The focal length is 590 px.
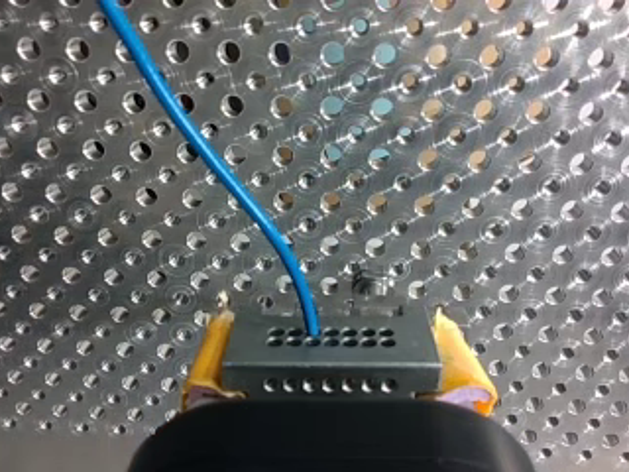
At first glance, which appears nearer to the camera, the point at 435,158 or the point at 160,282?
the point at 435,158

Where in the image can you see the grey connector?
(333, 354)

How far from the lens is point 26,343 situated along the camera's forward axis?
299mm

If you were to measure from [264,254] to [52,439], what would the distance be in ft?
0.550

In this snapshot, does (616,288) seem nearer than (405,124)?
No

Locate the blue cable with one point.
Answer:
[225,174]

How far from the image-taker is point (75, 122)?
0.828 feet

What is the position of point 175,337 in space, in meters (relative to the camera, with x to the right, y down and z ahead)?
(-0.068, 0.050, 0.291)

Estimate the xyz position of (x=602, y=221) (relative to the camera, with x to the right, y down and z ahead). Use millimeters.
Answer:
(122, -6, 249)

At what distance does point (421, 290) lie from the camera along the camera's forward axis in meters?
0.272

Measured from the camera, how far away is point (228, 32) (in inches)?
9.14

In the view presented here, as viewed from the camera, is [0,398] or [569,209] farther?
[0,398]

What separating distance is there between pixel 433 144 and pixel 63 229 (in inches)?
6.72

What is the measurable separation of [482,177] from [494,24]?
0.195 ft

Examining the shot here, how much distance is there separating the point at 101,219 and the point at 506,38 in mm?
186

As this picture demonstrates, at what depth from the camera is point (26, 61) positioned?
242 millimetres

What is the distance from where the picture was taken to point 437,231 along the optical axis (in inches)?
10.12

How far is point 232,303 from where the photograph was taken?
280mm

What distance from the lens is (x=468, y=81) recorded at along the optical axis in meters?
0.232
